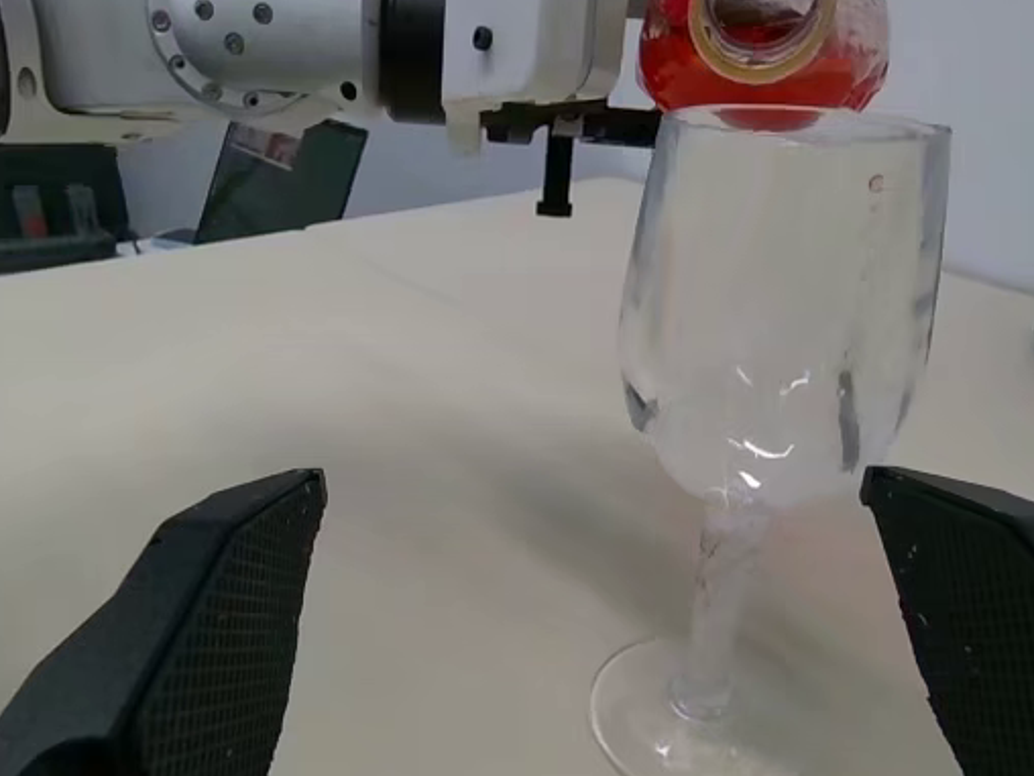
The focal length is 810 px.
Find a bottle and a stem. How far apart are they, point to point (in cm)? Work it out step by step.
Bottle: pixel (772, 19), depth ≈ 19.3 cm
Stem: pixel (703, 687), depth ≈ 23.9 cm
Gap across the image ≈ 17.7 cm
Depth gap = 23.9 - 19.3 = 4.6 cm
Distance = √(gap across the image² + depth gap²) = √(17.7² + 4.6²) = 18.3 cm
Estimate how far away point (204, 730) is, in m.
0.07
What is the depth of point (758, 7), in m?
0.19
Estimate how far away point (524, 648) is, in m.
0.27
